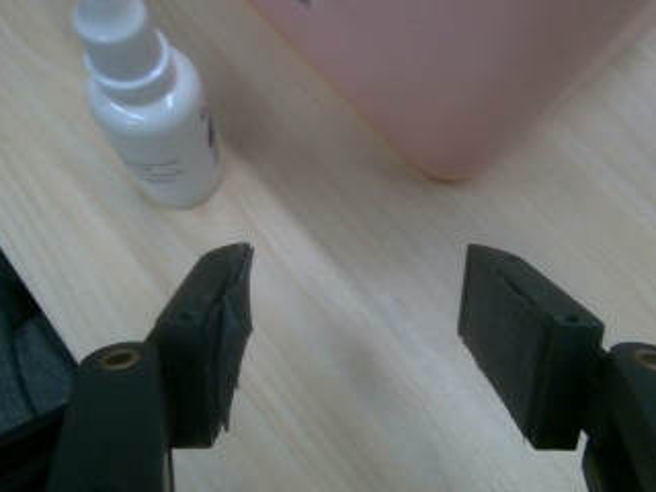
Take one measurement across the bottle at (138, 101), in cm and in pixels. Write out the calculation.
Physical size ≈ 2.9 cm
Endpoints: (93, 114), (202, 85)
Size in the image = √((202 - 93)² + (114 - 85)²) = 113 px
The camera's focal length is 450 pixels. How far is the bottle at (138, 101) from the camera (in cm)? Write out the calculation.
Distance from the camera = focal length · physical size / size in the image = 450 · 2.9 / 113 = 11.5 cm
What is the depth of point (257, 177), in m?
0.17
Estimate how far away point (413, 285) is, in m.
0.16
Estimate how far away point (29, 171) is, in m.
0.16
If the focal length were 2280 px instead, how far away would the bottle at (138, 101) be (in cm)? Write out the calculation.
Distance from the camera = focal length · physical size / size in the image = 2280 · 2.9 / 113 = 58.5 cm
